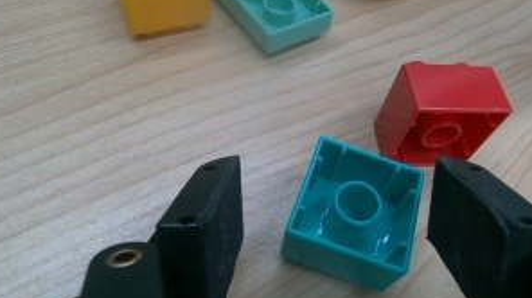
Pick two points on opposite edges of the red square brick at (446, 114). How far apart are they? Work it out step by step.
Physical span ≈ 3.9 cm
Opposite edges: (380, 112), (506, 117)
Apparent span = √((506 − 380)² + (117 − 112)²) = 126 px
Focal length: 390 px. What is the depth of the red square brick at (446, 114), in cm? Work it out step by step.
Depth = focal length × physical span / apparent span = 390 × 3.9 / 126 = 12.1 cm
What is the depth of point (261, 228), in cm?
12.0
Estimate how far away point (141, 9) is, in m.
0.140
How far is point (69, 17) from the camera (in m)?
0.155
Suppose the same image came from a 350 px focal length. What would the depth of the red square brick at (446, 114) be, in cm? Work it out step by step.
Depth = focal length × physical span / apparent span = 350 × 3.9 / 126 = 10.8 cm
